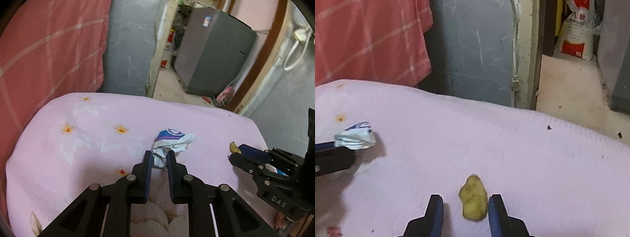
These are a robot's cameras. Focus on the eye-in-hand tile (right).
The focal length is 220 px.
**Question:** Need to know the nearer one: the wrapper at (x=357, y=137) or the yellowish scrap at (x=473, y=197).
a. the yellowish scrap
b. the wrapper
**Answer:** a

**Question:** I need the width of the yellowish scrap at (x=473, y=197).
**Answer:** 1.6 centimeters.

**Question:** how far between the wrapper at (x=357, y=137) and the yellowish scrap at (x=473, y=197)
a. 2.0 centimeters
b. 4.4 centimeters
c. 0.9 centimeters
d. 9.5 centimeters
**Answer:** d

